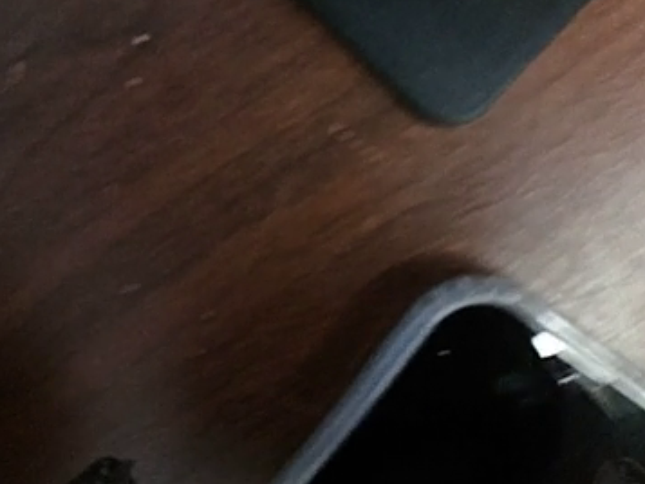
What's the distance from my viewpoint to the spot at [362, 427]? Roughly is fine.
around 11cm
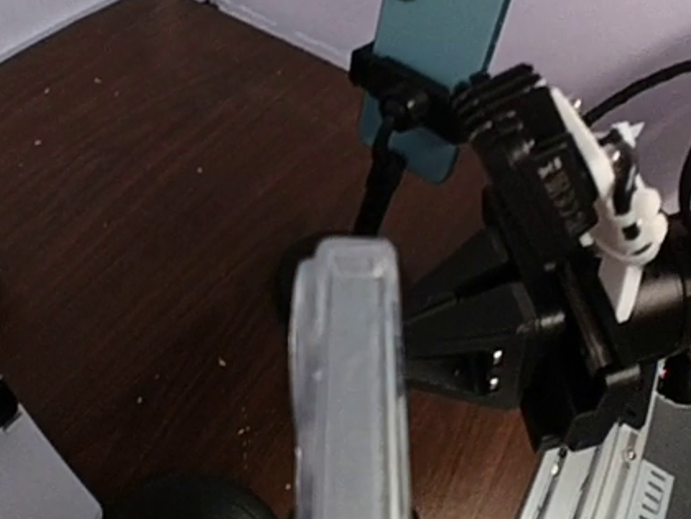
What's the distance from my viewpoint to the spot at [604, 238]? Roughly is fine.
around 16cm
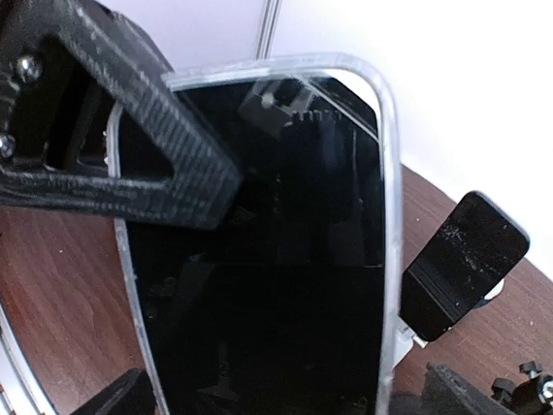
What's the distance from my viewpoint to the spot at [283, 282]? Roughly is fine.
around 8cm
